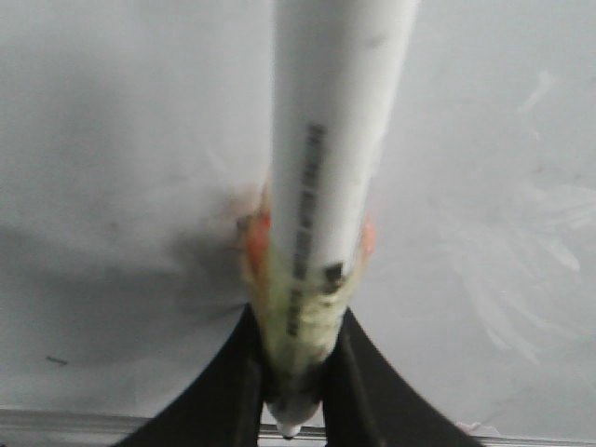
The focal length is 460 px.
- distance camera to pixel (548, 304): 15 centimetres
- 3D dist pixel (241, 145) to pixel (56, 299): 5 centimetres
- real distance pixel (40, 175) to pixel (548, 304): 15 centimetres
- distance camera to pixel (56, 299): 9 centimetres
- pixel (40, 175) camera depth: 7 centimetres
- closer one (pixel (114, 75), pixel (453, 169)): pixel (114, 75)
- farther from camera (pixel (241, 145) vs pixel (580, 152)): pixel (580, 152)
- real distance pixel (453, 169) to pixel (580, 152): 3 centimetres
